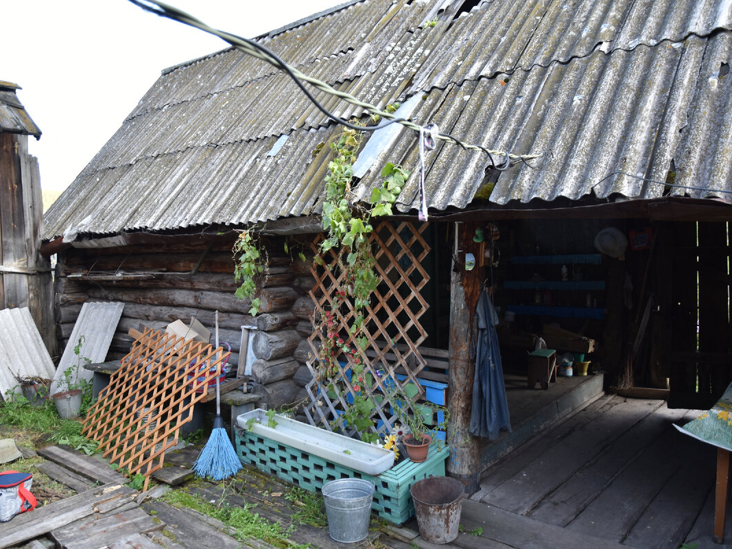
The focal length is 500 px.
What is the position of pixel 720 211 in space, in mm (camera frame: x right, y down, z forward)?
(2004, -355, 2811)

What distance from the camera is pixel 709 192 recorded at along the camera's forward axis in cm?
275

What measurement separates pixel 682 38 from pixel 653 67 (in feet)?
1.27

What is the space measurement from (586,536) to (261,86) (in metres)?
7.22

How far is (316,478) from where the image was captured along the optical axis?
176 inches

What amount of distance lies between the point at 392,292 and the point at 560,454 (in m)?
2.58

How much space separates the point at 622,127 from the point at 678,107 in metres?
0.35

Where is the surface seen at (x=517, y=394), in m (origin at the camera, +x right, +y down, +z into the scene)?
(2.00, 1.59, 6.61)

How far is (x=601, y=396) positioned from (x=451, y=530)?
4600 millimetres

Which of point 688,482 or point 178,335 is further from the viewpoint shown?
point 178,335

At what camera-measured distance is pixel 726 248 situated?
576 centimetres

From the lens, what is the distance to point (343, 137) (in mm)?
4856

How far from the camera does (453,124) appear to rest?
4.35 metres

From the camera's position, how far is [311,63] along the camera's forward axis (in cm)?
736

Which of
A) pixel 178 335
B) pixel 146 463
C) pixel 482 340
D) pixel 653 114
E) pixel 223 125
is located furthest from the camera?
pixel 223 125

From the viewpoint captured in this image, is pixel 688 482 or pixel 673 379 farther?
pixel 673 379

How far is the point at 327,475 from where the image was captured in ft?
14.2

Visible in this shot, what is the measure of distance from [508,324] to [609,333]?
1.54m

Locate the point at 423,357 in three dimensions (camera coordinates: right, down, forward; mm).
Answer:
(548, 783, 4765)

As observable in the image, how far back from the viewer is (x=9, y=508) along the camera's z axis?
409 cm

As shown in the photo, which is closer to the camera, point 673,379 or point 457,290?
point 457,290

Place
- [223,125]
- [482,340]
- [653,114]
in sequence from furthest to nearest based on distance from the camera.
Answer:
1. [223,125]
2. [482,340]
3. [653,114]

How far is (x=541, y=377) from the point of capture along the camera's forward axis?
6.81 m
